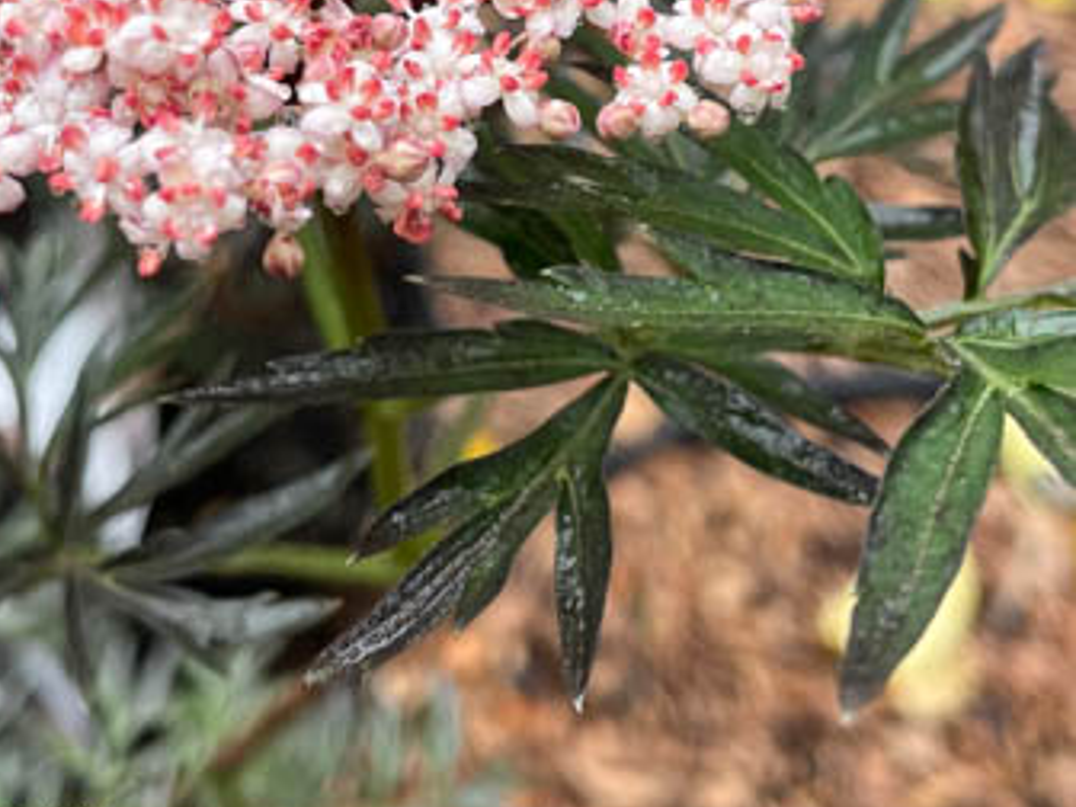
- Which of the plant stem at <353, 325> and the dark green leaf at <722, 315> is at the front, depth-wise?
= dark green leaf
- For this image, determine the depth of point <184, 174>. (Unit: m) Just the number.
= 0.248
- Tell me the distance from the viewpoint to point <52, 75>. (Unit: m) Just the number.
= 0.251
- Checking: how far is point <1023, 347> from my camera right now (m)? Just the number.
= 0.253
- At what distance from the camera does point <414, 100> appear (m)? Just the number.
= 0.252
